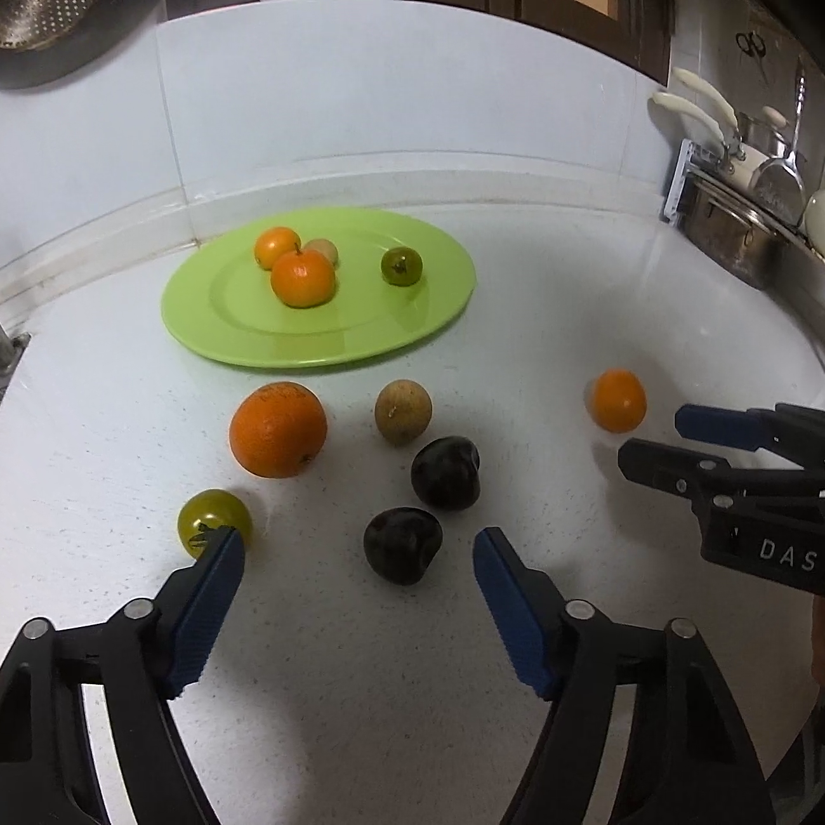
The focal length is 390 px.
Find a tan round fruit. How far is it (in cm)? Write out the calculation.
Pixel: (403, 410)
Endpoints: (381, 432), (424, 389)
Apparent span = √((424 − 381)² + (432 − 389)²) = 61 px
Physical span ≈ 2.7 cm
Distance from the camera = focal length × physical span ÷ apparent span = 390 × 2.7 ÷ 61 = 17.3 cm
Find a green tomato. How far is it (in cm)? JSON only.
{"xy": [209, 511], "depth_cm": 13.2}
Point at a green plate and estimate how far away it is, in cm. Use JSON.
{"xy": [223, 310], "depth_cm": 24.2}
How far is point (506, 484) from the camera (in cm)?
16.3
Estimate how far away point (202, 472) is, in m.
0.173
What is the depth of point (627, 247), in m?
0.339
